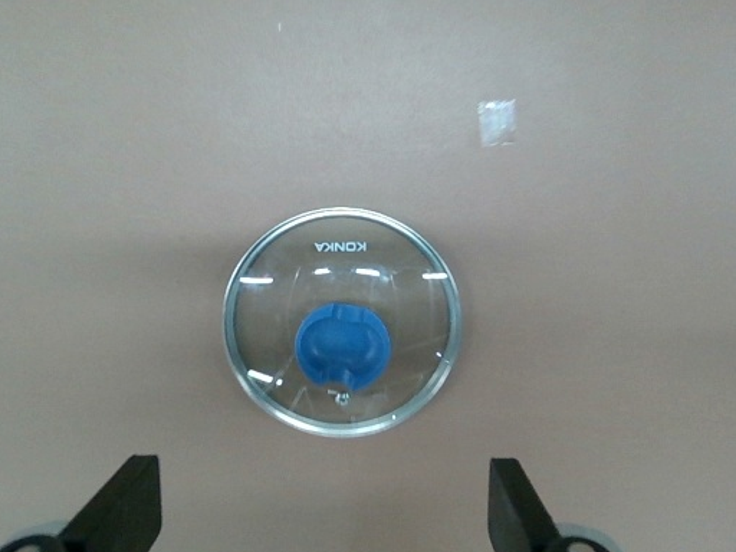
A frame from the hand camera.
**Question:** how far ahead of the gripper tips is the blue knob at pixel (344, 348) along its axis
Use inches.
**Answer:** Around 8.0 inches

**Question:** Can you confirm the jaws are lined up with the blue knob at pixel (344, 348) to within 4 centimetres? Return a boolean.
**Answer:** True

